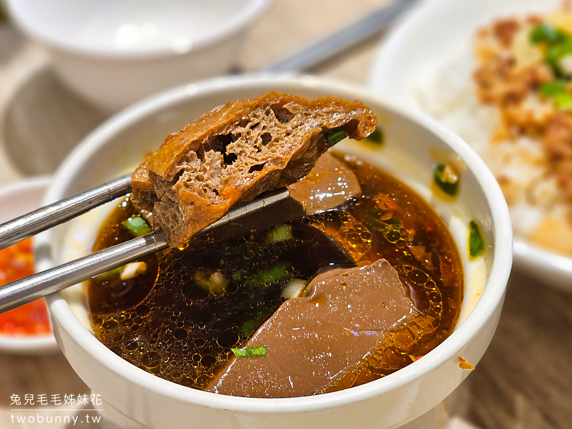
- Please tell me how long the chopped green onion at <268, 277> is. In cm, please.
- Somewhere around 1.1 cm.
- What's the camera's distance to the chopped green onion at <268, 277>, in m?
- It's 0.205 m away.
